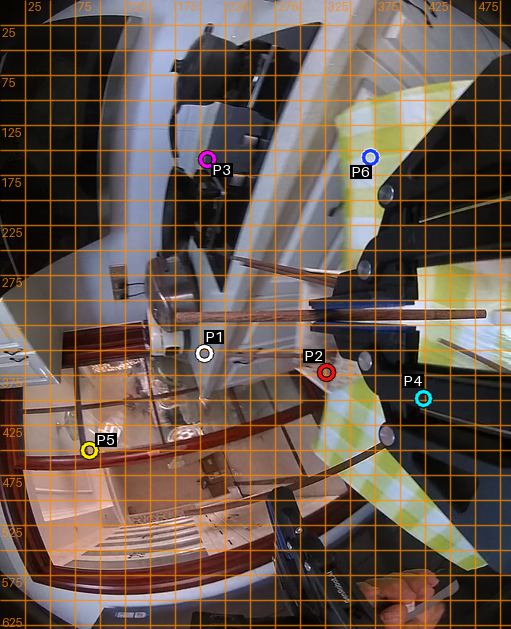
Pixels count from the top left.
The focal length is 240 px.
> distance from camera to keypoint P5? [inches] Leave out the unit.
37.7
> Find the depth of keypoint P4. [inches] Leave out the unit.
2.1
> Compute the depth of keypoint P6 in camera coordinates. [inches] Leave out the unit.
12.6
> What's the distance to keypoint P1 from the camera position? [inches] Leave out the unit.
41.7
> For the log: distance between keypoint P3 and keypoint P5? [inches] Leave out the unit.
61.3
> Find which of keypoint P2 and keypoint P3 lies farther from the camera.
keypoint P3
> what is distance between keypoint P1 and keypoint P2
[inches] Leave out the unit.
31.8
